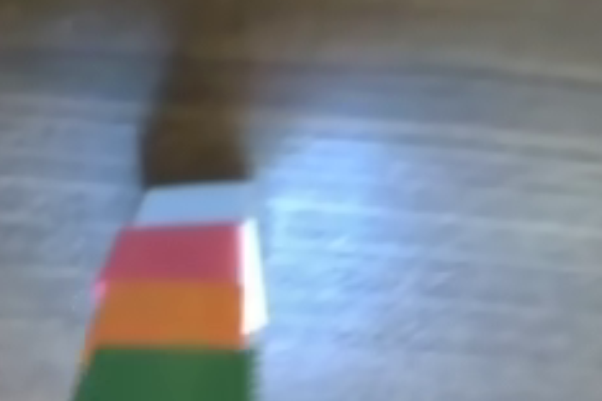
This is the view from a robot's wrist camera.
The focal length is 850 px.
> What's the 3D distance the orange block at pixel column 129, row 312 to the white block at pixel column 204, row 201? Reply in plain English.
Around 0.053 meters.
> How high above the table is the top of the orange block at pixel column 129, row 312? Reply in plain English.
It reaches 0.073 meters.
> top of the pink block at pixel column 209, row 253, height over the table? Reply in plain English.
Its top is 0.050 meters up.
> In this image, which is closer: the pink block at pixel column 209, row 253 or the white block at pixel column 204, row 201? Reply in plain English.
The closer one is the pink block.
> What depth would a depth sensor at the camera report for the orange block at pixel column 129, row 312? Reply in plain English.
The orange block at pixel column 129, row 312 sits about 0.145 meters away.
